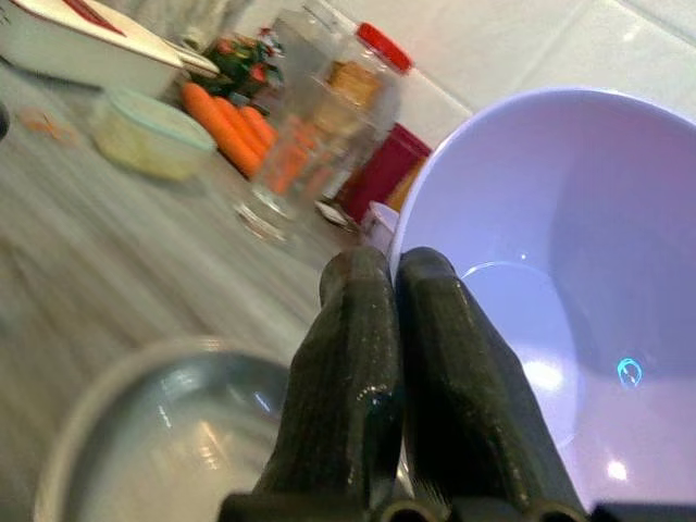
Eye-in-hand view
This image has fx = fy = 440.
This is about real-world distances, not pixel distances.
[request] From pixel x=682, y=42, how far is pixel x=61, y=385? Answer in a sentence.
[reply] The distance of pixel x=682, y=42 from pixel x=61, y=385 is about 77.8 cm.
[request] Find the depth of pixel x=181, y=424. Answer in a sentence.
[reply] The picture puts pixel x=181, y=424 at a depth of 18.3 cm.
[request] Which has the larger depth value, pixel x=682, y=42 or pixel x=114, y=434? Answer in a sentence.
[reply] Given pixel x=682, y=42 and pixel x=114, y=434, the farther one from the lens is pixel x=682, y=42.
